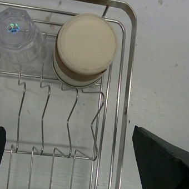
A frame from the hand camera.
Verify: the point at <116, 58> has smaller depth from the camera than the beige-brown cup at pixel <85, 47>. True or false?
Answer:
False
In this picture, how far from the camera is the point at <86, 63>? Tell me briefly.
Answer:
Around 0.228 m.
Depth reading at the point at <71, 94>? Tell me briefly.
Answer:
Around 0.334 m.
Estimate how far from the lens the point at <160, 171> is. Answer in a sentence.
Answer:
It's 0.105 m away.
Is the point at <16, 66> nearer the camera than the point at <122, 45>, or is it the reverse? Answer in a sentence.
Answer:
That's the point at <16, 66>.
